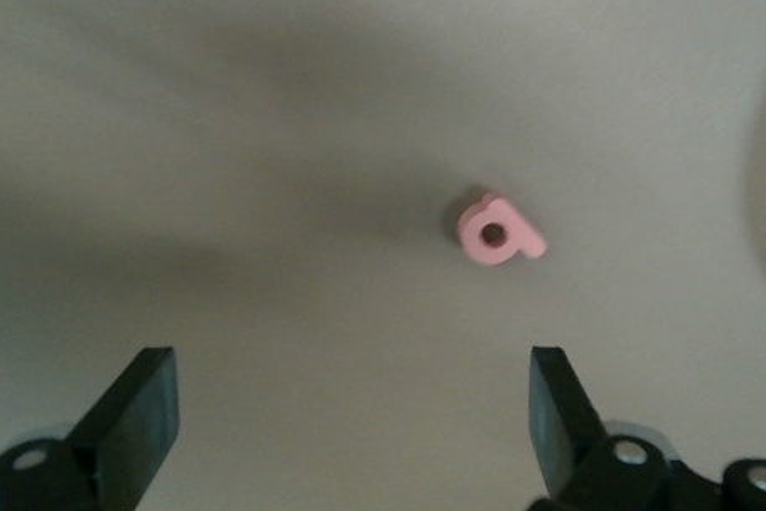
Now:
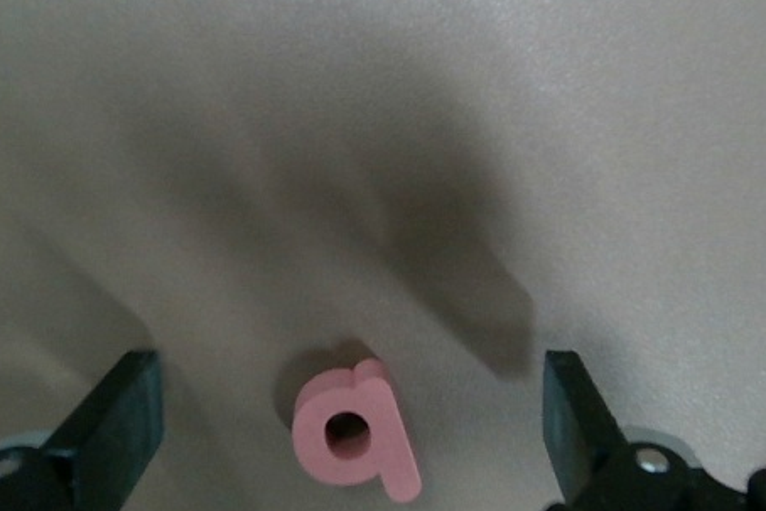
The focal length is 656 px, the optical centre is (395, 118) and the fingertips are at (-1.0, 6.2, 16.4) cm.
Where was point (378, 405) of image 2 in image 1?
[503, 213]
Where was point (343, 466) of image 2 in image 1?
[498, 252]
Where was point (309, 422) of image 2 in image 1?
[470, 238]
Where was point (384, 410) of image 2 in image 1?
[508, 214]
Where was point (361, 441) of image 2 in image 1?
[503, 235]
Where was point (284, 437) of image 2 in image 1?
[457, 252]
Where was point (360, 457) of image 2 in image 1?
[505, 244]
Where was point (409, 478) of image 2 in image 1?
[537, 243]
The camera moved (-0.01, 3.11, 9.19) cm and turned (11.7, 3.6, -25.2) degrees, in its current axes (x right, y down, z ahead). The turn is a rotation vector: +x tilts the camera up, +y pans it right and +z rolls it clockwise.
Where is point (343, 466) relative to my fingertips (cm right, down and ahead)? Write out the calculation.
In image 1: (498, 252)
Lens distortion: small
Corrected for the turn = (498, 252) rotated by (-11.7, -3.6, 25.2) degrees = (362, 419)
Disparity in y = 419 - 466 = -47 px
Pixels from centre = 419 - 118 = 301 px
Depth = (focal length * move down - pixels from centre * move ahead) / disparity = (656 * 3.11 - 301 * 9.19) / (-47) = (2040.16 - 2766.19) / (-47) = -726.03 / (-47) = 15.4 cm
Right of the camera = (x - centre x) * depth / focal length = (343 - 395) * 15.4 / 656 = -1.2 cm
Down from the camera = (y - centre y) * depth / focal length = (466 - 118) * 15.4 / 656 = 8.2 cm
From the fingertips = (right, down, depth) - fingertips = (-1.2, 8.2, 15.4) - (-1.0, 6.2, 16.4) = (-0.2, 2.0, -1.0) cm
Between the fingers? no
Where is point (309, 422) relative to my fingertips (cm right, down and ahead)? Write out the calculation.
In image 1: (470, 238)
Lens distortion: small
Corrected for the turn = (470, 238) rotated by (-11.7, -3.6, 25.2) degrees = (341, 392)
Disparity in x = 341 - 309 = 32 px
Pixels from centre = 341 - 395 = -54 px
Depth = (focal length * move right - pixels from centre * move ahead) / disparity = (656 * (-0.01) - (-54) * 9.19) / 32 = (-6.56 - (-496.26)) / 32 = 489.7 / 32 = 15.3 cm
Right of the camera = (x - centre x) * depth / focal length = (309 - 395) * 15.3 / 656 = -2.0 cm
Down from the camera = (y - centre y) * depth / focal length = (422 - 118) * 15.3 / 656 = 7.1 cm
From the fingertips = (right, down, depth) - fingertips = (-2.0, 7.1, 15.3) - (-1.0, 6.2, 16.4) = (-1.0, 0.9, -1.1) cm
Between the fingers? yes
